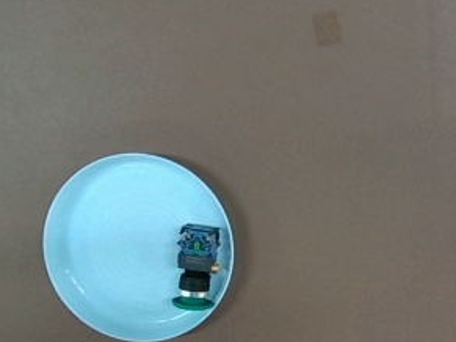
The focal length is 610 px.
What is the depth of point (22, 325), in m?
0.618
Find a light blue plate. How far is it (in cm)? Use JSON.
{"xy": [118, 214], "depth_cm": 59.4}
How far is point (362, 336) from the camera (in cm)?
60.6
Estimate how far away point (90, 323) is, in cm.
59.3
